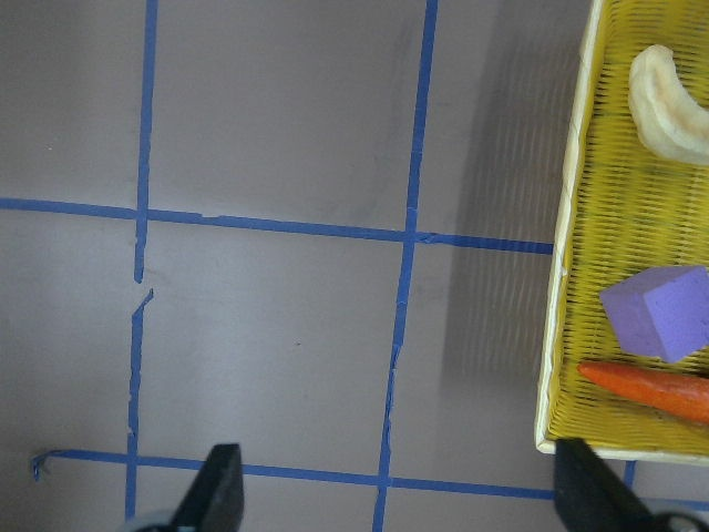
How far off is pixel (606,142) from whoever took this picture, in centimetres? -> 44.5 cm
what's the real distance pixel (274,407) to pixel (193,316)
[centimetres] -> 11.3 cm
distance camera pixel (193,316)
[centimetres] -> 47.3 cm
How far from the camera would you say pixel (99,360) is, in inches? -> 18.9 in
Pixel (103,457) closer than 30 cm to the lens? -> no
